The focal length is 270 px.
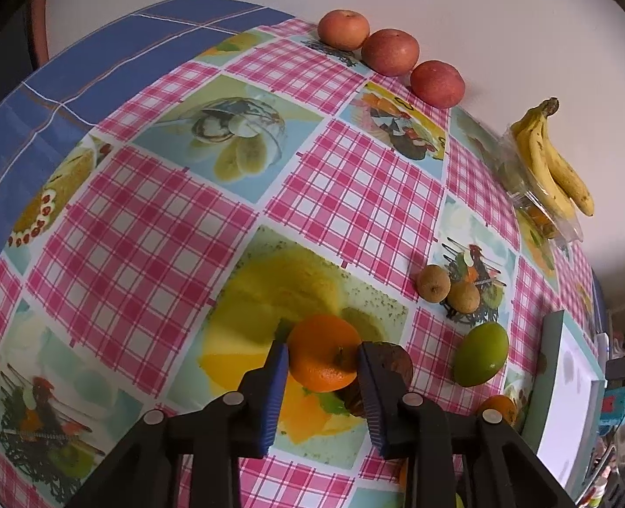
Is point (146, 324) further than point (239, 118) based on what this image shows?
No

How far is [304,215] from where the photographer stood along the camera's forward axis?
0.575 ft

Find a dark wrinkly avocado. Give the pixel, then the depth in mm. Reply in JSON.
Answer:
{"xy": [396, 361], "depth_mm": 124}

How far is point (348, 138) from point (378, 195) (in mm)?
60

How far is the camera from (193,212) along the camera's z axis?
0.152 m

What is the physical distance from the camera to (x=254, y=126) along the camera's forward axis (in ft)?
0.631

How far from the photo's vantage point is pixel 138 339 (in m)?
0.116

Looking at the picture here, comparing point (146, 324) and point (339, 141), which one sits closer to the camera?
point (146, 324)

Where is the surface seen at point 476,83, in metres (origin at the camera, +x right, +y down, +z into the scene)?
(0.261, -0.286, 0.312)

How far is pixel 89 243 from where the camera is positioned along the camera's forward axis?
12.3cm

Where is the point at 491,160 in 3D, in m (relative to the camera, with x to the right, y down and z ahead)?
(0.260, -0.145, 0.316)

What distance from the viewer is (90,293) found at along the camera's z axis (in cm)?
11.4

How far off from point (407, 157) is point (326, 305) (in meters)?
0.164

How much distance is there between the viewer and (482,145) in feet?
1.068

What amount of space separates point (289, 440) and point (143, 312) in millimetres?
106

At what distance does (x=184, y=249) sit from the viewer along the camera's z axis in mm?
143

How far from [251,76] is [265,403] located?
26.5 cm

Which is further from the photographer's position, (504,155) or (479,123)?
(479,123)
